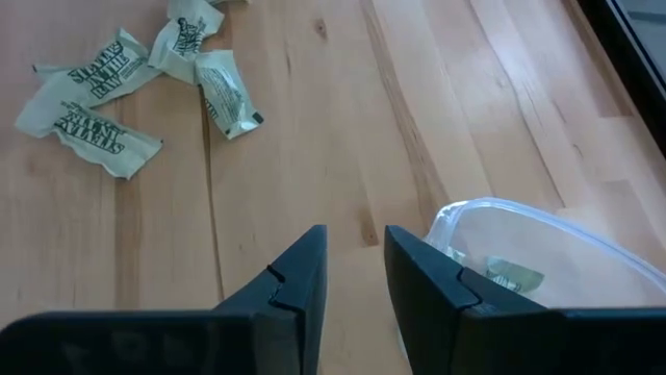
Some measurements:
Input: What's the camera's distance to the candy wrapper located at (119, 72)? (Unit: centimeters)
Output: 17.8 centimeters
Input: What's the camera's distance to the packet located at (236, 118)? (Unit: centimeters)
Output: 18.7 centimeters
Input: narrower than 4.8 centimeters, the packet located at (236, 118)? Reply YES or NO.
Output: YES
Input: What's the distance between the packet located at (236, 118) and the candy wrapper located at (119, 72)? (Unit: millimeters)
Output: 65 millimeters
